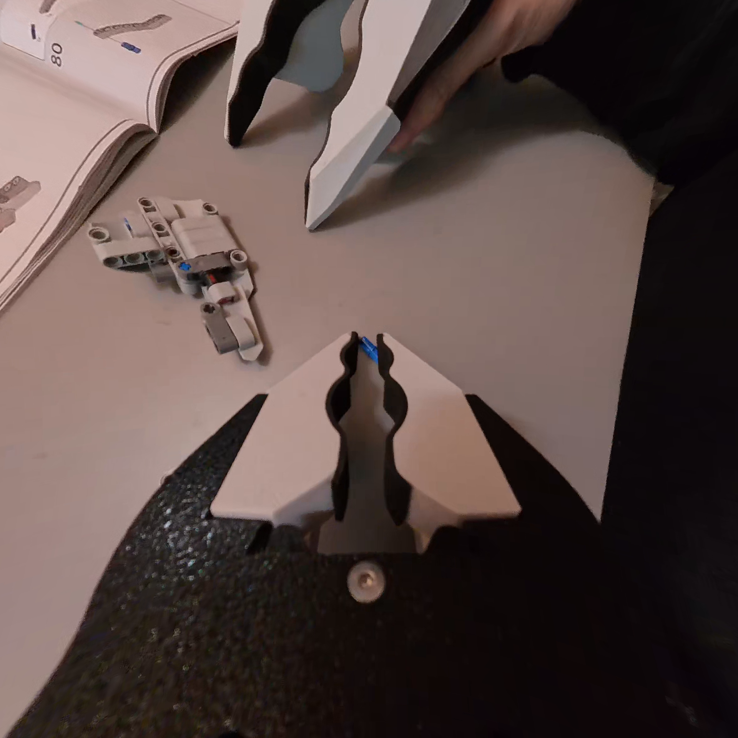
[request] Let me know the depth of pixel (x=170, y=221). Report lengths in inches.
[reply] 6.1 inches
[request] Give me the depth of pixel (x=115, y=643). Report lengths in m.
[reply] 0.046 meters
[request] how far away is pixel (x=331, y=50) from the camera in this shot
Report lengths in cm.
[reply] 16.7 centimeters
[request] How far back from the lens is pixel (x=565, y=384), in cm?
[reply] 15.6 centimeters
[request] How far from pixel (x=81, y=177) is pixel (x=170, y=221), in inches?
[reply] 1.9 inches
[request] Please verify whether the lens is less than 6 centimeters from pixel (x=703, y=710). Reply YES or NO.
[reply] NO
